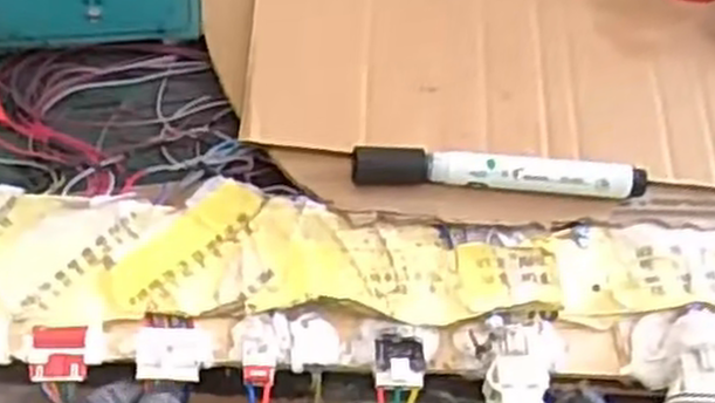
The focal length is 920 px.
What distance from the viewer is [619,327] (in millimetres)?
430

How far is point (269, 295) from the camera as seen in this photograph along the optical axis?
41.5 cm

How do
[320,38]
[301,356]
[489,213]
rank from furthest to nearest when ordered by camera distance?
[320,38] → [489,213] → [301,356]

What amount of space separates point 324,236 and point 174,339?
8.7 cm

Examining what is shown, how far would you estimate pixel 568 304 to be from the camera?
1.418ft

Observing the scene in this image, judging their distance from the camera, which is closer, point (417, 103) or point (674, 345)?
point (674, 345)

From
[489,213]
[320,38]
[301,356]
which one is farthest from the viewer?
[320,38]

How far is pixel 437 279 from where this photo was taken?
0.43 m

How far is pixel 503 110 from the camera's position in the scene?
0.49 meters

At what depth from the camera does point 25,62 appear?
49.7 cm

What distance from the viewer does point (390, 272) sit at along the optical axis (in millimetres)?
431

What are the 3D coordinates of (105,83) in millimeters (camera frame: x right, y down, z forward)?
(-138, -64, 497)

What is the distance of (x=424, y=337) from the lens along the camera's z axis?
0.42 meters

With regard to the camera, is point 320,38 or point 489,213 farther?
point 320,38

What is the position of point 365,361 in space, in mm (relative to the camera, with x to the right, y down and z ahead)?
(3, 72, 407)

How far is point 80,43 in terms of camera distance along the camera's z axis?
0.49 meters

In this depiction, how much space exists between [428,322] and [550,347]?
2.20 inches

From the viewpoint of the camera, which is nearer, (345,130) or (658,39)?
(345,130)

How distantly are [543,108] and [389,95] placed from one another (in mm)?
81

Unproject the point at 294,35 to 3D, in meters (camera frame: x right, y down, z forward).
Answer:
(-0.035, -0.088, 0.503)

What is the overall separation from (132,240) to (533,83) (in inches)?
8.92

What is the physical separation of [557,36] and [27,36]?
0.29 m

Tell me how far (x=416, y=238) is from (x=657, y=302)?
0.11 m
